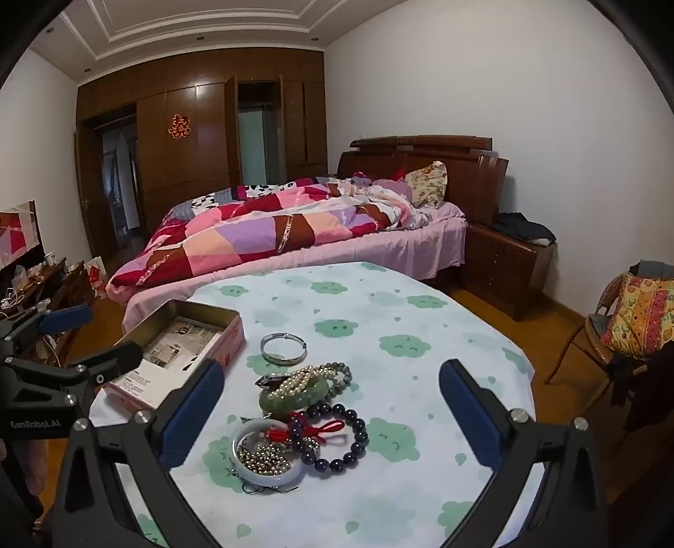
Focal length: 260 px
How long would a straight line from the spot at pixel (399, 93) to the spot at pixel (270, 155) be in meters? Answer: 2.27
What is the distance between the camera and the spot at pixel (270, 155) in meters? Answer: 3.55
hey which is further back, the spot at pixel (165, 304) or the spot at pixel (422, 223) Answer: spot at pixel (422, 223)
Range to the spot at pixel (482, 350) in meters? Answer: 0.30
distance camera the spot at pixel (399, 93)
Give it in meters. Answer: 1.94
For my depth test, please say which of the spot at pixel (300, 481) and the spot at pixel (328, 200) is the farther object. Answer: spot at pixel (328, 200)
